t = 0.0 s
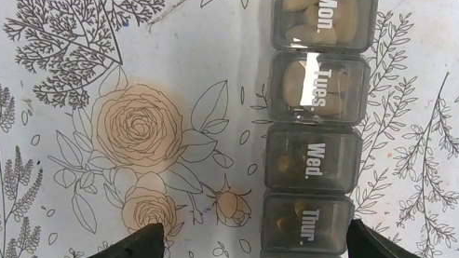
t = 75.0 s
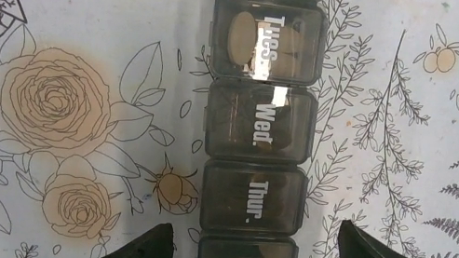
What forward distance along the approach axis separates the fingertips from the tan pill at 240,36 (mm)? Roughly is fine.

37

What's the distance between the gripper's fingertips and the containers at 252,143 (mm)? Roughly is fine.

38

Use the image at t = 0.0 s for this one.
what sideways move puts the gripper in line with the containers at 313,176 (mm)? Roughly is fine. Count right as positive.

+24

